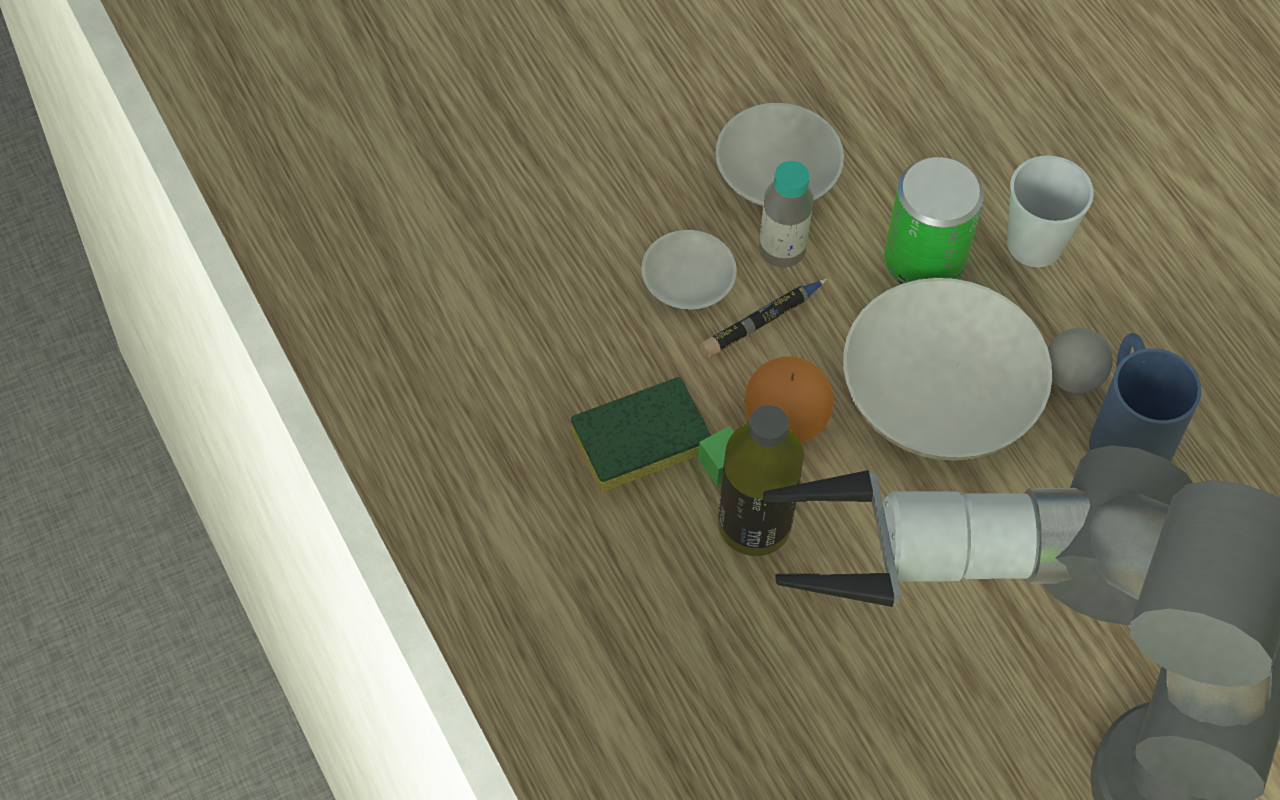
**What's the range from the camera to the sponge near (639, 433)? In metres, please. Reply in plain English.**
About 1.88 meters.

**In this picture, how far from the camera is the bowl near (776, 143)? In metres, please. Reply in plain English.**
About 2.06 meters.

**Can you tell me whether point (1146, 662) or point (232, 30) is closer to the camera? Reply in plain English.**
Point (1146, 662) is in front.

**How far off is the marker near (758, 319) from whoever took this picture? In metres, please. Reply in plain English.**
Its depth is about 1.96 meters.

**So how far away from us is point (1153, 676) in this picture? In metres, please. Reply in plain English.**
Around 1.81 meters.

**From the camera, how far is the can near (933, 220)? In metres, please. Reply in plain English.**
1.90 meters.

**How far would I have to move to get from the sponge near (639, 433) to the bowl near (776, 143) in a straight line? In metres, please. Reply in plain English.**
roughly 0.34 meters

